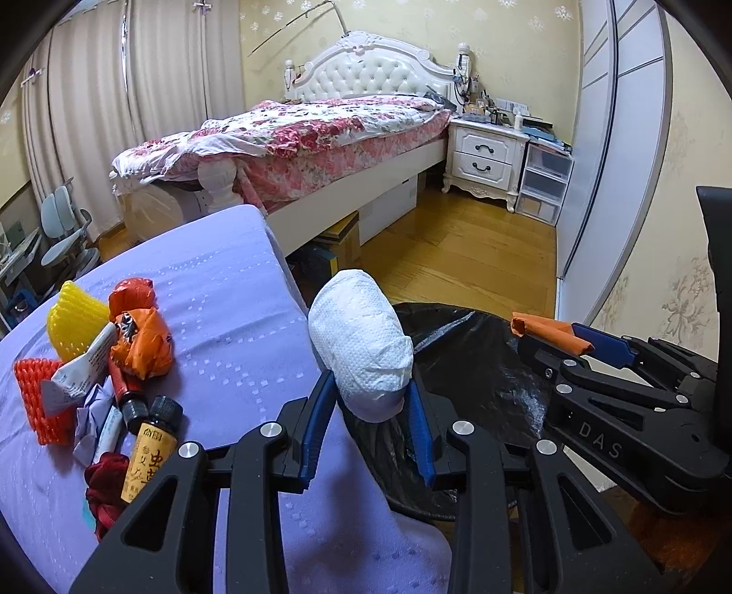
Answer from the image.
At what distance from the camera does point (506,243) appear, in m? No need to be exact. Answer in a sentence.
The estimated depth of point (506,243) from the camera is 1.35 m.
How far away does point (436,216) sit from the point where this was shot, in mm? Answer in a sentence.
The depth of point (436,216) is 1549 mm.
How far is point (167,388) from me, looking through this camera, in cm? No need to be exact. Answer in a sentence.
The camera is separated from point (167,388) by 14 cm.
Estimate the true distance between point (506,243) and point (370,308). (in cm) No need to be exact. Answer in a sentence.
The segment joining point (506,243) and point (370,308) has a length of 149 cm.
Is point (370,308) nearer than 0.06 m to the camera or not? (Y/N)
N.
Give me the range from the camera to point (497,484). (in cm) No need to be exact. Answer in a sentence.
In camera coordinates, point (497,484) has a depth of 5 cm.
